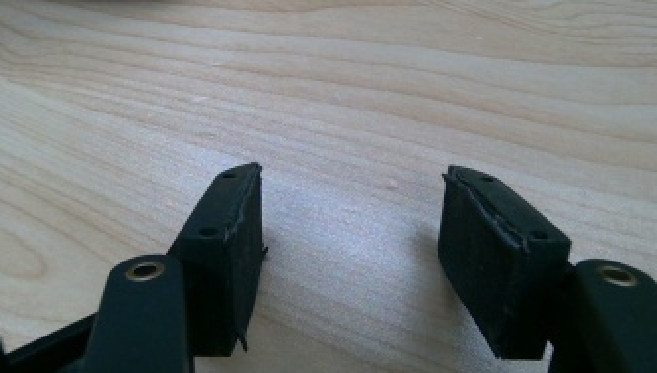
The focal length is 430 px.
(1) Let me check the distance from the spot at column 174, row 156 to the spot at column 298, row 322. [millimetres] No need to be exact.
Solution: The Euclidean distance from the spot at column 174, row 156 to the spot at column 298, row 322 measures 59 millimeters.
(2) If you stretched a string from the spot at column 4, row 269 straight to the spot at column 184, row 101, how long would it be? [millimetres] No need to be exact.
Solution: As the crow flies, the spot at column 4, row 269 to the spot at column 184, row 101 is 65 millimeters.
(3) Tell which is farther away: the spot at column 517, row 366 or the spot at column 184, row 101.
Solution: Of the spot at column 517, row 366 and the spot at column 184, row 101, the one farther from the camera is the spot at column 184, row 101.
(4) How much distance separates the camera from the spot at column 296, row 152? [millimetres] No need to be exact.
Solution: The spot at column 296, row 152 is at a depth of 123 millimeters.
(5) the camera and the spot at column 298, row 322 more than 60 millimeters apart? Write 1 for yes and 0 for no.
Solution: 1
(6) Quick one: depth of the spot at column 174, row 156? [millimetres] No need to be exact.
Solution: The z-distance from the camera to the spot at column 174, row 156 is 122 millimeters.
